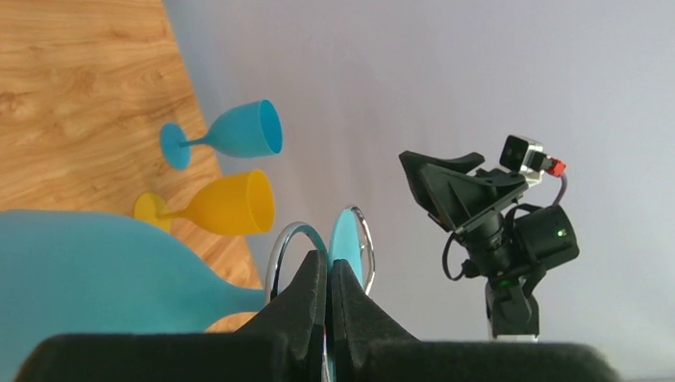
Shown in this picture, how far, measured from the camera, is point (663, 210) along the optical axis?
29.08 inches

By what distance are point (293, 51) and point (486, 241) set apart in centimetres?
47.2

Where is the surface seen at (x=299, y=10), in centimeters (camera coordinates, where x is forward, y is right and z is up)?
(72.3, -6.6, 31.1)

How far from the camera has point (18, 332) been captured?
0.493 feet

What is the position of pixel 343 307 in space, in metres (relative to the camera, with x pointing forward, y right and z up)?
(0.090, 0.001, -0.026)

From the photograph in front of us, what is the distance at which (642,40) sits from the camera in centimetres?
65.5

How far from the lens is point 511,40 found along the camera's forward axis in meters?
0.686

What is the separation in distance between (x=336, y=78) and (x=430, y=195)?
374 millimetres

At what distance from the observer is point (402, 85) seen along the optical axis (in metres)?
0.740

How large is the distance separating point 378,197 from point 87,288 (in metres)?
0.693

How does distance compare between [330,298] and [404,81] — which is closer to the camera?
[330,298]

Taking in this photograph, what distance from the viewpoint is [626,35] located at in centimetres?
65.5

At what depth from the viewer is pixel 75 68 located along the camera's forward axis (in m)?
0.480

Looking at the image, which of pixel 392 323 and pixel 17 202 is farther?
pixel 17 202

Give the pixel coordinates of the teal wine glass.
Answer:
[59,290]

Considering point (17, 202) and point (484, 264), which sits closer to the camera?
point (17, 202)

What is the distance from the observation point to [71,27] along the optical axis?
0.486 metres

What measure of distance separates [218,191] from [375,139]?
362 millimetres
